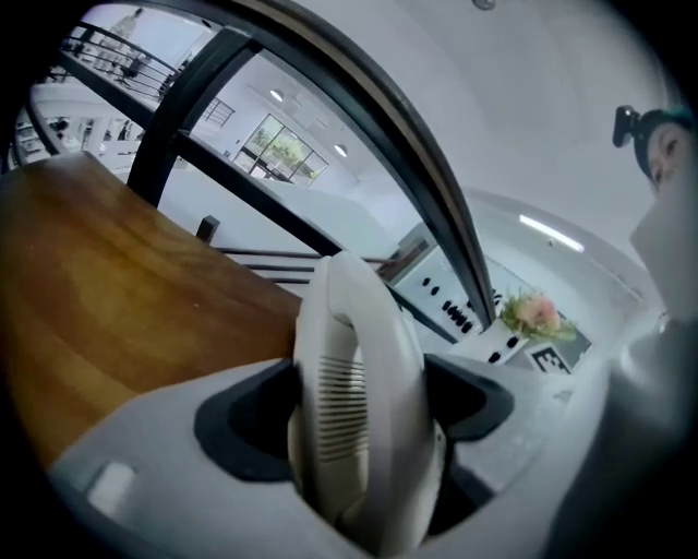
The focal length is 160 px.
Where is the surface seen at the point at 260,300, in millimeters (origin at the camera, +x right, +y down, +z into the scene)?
(-83, 20, 135)

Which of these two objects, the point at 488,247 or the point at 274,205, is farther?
the point at 488,247

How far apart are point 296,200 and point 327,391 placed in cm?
151.9

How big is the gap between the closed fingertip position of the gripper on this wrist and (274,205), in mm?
186

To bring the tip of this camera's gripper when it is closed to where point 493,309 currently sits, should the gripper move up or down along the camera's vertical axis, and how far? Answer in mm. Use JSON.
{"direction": "down", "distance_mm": 70}

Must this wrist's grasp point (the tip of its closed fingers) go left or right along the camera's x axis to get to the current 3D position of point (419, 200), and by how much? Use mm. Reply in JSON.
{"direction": "right", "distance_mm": 97}

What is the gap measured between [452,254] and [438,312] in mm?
3166

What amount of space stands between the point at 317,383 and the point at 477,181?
2.28 metres

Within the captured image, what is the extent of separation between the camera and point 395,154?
186mm

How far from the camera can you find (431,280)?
3.44 m

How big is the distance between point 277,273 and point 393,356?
1794mm

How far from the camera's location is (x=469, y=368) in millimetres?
74

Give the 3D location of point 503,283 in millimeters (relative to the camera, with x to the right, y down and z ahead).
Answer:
(2676, 94, 2332)

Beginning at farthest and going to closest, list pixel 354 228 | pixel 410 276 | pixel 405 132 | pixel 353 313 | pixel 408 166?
pixel 410 276
pixel 354 228
pixel 408 166
pixel 405 132
pixel 353 313

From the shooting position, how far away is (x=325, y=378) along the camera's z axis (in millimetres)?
88

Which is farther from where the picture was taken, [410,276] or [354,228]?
[410,276]

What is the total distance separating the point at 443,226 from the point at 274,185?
1.41 metres

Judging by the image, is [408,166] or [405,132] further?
[408,166]

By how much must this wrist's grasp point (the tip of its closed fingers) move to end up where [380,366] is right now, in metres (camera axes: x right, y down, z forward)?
(0.006, -0.007, -0.030)

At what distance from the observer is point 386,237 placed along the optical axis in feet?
6.51

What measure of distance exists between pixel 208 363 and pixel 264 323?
0.05 m

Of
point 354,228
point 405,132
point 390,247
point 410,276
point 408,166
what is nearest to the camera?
point 405,132

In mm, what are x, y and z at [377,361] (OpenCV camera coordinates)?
(13, 45, 81)

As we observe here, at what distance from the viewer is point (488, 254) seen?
2612 mm

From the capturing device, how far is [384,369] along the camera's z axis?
0.08 metres

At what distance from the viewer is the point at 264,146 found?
3568mm

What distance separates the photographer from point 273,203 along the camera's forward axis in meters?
0.17
